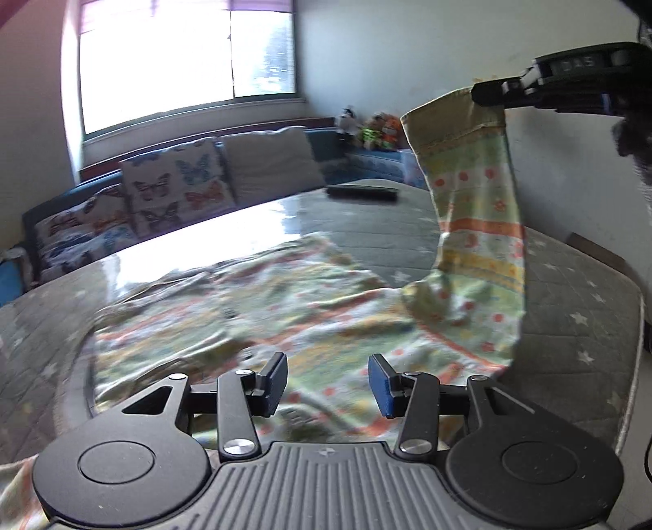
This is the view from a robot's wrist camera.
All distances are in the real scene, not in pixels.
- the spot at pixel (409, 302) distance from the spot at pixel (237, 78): 289.2 cm.
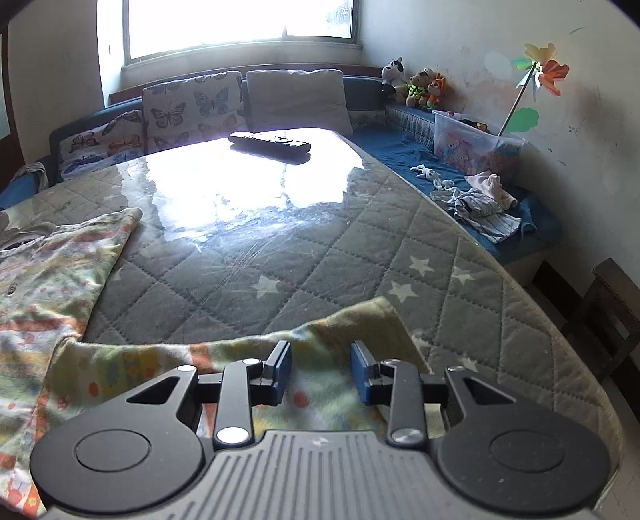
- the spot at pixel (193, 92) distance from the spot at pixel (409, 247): 168.0 cm.
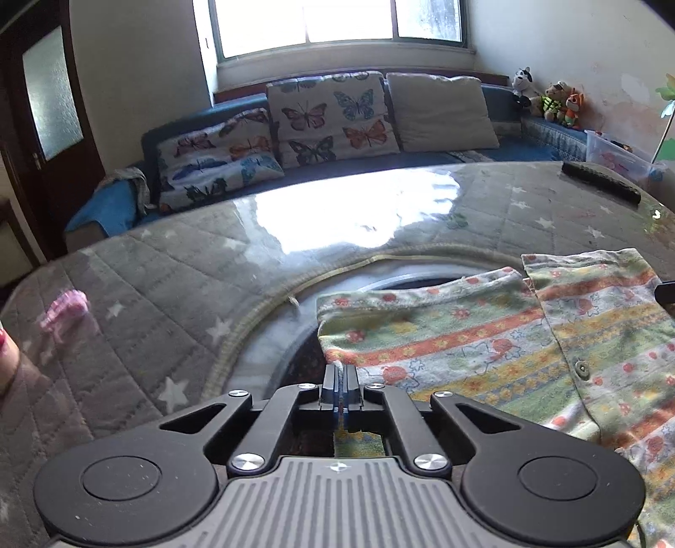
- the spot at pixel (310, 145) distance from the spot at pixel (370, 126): 32.6 cm.
